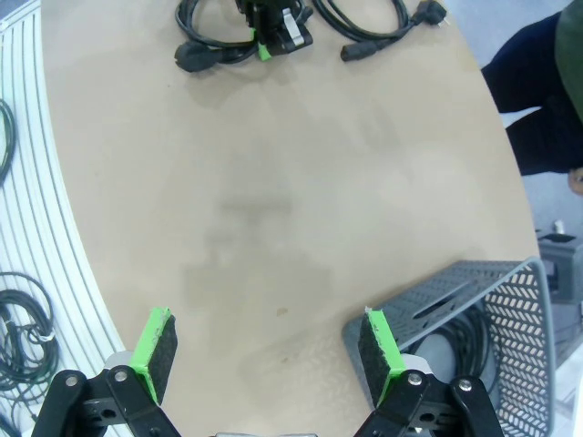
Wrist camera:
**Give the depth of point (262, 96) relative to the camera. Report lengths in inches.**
14.2 in

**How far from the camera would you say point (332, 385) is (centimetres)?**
37.2 cm

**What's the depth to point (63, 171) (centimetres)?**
32.5 cm

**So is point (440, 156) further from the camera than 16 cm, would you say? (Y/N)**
Y

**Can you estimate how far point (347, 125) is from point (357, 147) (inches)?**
1.2 in

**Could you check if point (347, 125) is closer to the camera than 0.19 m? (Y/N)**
N

